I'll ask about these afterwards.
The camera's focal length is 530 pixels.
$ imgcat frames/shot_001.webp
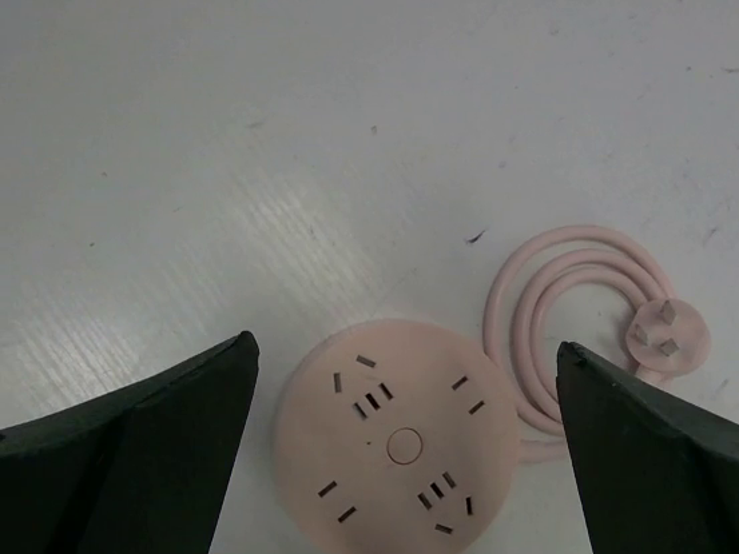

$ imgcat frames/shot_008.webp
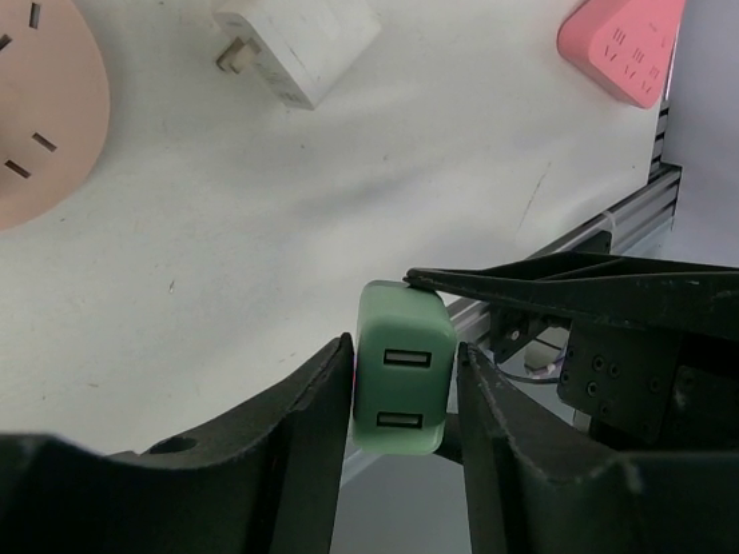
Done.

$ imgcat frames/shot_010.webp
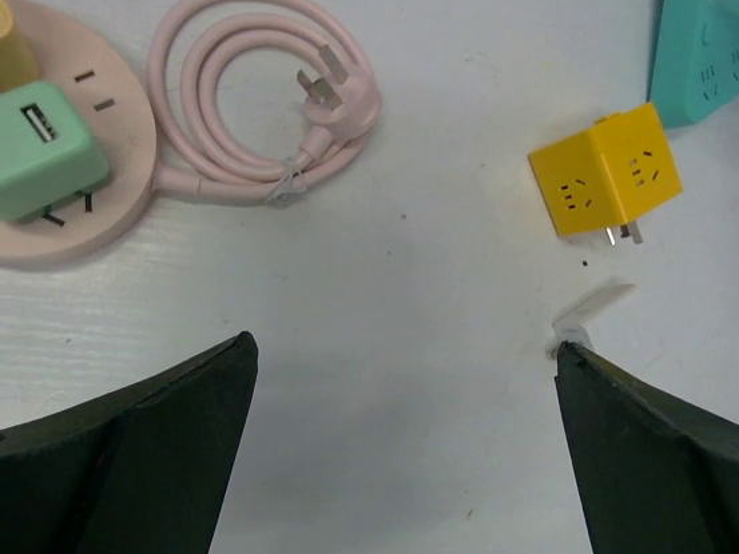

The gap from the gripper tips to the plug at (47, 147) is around 13 cm.
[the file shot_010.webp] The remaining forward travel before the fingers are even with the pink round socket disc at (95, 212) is 7 cm.
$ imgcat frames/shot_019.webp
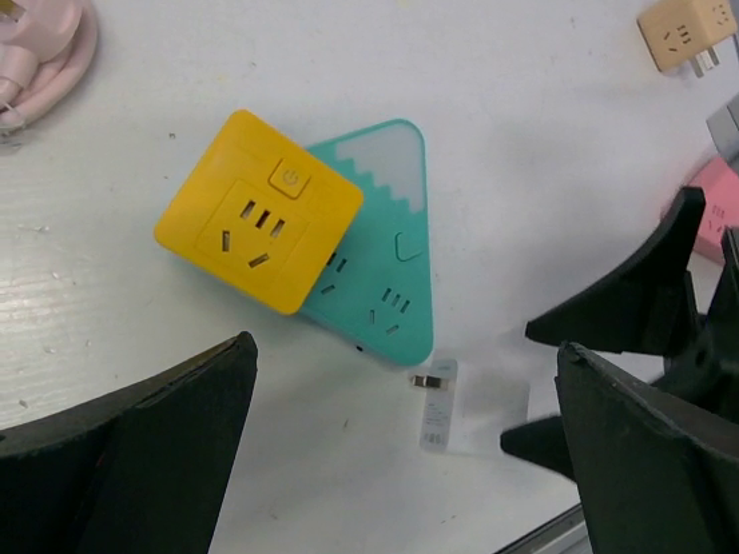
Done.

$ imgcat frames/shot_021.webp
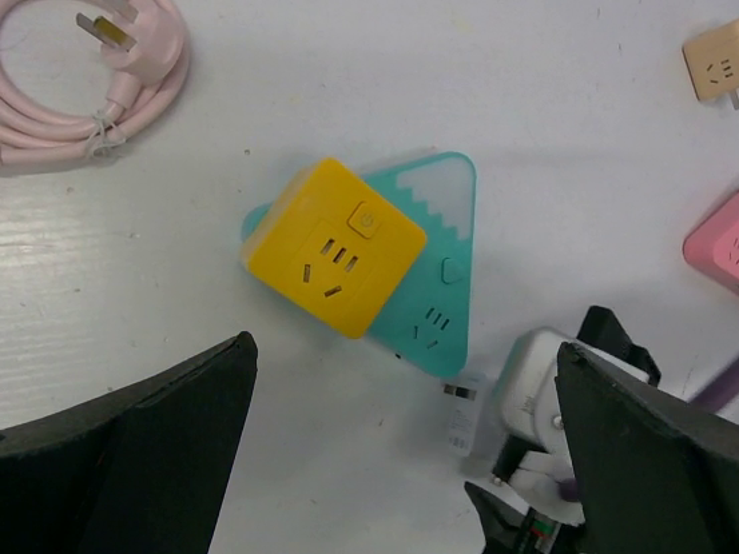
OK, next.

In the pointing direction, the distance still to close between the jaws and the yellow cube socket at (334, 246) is 7 cm.
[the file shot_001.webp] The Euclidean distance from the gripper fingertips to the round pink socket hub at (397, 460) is 8 cm.
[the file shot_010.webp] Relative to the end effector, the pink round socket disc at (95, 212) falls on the left.
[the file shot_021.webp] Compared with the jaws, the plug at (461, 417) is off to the right.
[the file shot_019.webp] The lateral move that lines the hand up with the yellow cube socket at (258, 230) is 6 cm to the left.
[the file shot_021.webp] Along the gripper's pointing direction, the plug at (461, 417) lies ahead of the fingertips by 7 cm.
